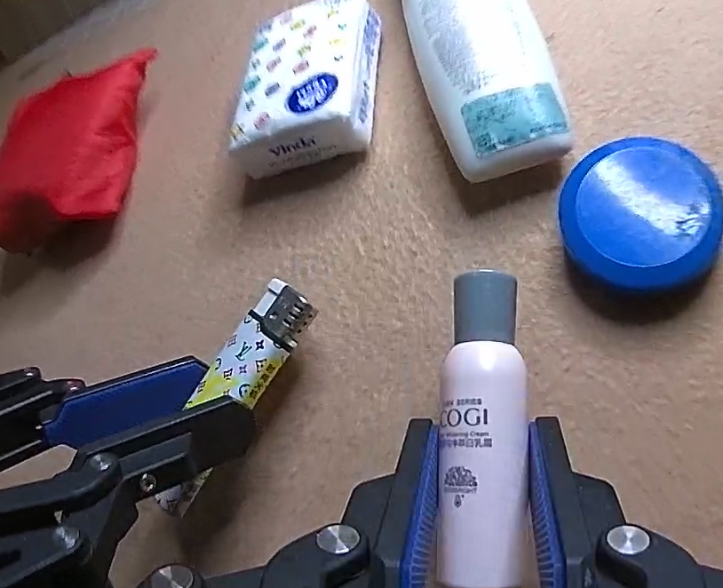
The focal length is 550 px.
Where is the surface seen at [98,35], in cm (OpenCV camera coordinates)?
(-24.4, -22.0, 40.6)

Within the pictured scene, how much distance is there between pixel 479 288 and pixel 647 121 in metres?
0.096

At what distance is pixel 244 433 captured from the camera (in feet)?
0.501

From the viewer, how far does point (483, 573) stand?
100 mm

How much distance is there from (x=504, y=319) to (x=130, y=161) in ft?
0.759

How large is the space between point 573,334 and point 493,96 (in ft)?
0.253

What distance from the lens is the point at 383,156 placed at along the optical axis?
0.654ft

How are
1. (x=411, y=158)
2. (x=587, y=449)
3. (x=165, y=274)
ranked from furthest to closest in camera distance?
(x=165, y=274) → (x=411, y=158) → (x=587, y=449)

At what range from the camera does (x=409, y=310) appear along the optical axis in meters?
0.172

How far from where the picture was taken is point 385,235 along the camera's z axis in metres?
0.186

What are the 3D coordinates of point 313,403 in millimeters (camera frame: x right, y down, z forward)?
(-16, 35, 177)

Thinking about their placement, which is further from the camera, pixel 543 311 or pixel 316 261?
pixel 316 261

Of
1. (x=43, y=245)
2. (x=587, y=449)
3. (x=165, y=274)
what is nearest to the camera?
(x=587, y=449)

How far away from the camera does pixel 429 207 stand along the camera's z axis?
0.182m

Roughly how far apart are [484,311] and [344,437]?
0.073m

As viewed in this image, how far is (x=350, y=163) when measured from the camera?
0.675 ft

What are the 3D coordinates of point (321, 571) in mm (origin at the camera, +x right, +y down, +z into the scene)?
(-7, 40, 74)

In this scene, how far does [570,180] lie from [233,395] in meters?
0.117

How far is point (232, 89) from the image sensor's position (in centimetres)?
26.2

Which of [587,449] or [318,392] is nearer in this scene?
[587,449]

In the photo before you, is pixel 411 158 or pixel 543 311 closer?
pixel 543 311

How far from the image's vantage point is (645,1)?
6.82 inches

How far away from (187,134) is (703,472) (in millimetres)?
265
